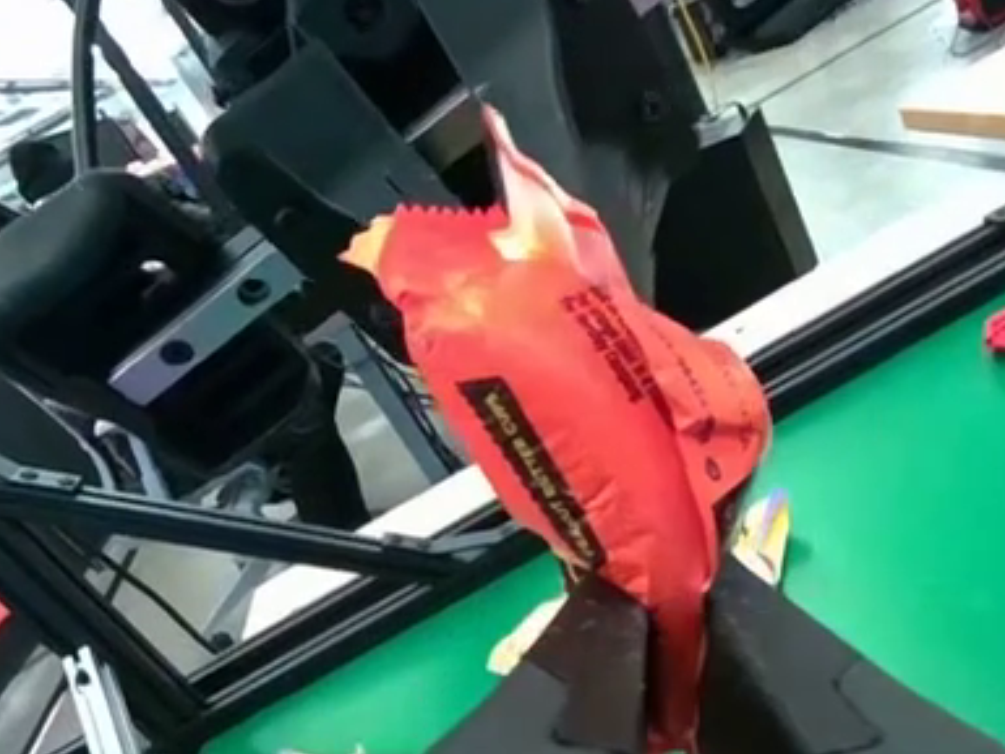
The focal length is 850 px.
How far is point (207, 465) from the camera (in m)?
0.181
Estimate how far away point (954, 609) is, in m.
0.378
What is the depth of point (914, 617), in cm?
38.5
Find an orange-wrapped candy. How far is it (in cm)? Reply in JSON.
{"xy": [604, 408], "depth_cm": 9.2}
